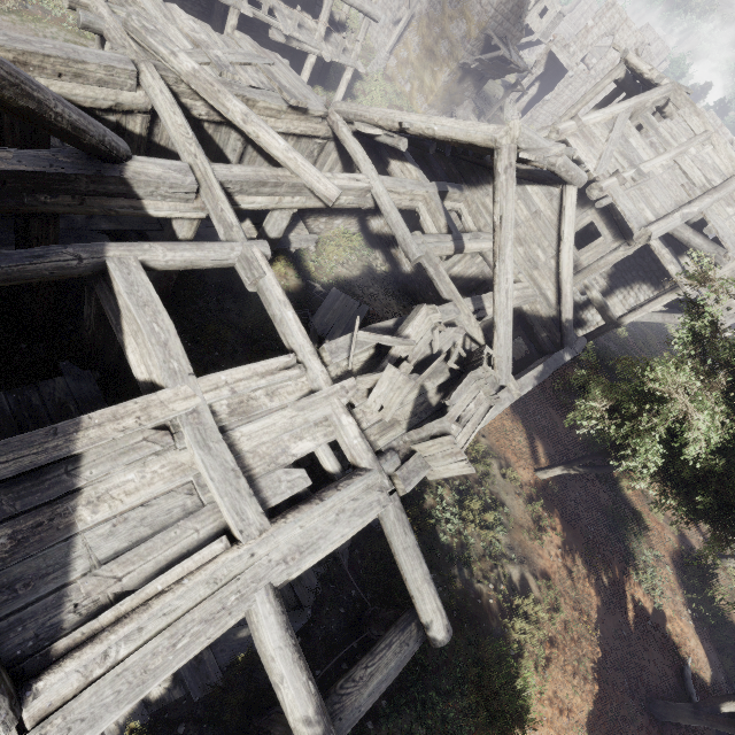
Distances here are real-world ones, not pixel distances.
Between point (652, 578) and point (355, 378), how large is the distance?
40.6ft

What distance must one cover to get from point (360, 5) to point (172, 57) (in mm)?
16123

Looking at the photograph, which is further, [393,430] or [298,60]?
[298,60]

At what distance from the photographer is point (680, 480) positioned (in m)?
8.52

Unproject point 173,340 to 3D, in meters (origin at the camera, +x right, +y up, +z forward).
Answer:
(-2.66, 0.37, 5.05)

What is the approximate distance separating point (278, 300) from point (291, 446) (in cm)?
247

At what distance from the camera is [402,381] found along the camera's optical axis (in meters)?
5.95

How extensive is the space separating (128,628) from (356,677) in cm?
337

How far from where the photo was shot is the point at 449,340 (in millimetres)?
8289

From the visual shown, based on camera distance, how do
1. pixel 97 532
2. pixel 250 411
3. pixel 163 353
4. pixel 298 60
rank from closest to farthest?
pixel 97 532 < pixel 163 353 < pixel 250 411 < pixel 298 60

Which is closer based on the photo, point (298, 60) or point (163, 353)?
point (163, 353)

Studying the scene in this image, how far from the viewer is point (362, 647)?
721 centimetres

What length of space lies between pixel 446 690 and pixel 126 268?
9392 mm

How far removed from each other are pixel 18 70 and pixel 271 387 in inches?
172

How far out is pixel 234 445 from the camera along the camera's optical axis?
5.09m

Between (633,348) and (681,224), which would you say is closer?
(681,224)

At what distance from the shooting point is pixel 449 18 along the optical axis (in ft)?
80.6

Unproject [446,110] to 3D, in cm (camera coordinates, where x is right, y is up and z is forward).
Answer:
(634, 2069, 2962)

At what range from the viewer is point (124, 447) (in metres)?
4.32

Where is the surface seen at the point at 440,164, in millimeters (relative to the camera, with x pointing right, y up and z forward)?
(2623, 7291, 13219)

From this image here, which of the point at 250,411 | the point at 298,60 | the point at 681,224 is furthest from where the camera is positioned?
the point at 298,60

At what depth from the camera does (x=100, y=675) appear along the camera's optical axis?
3.44 m

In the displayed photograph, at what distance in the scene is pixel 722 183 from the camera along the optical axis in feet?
44.2
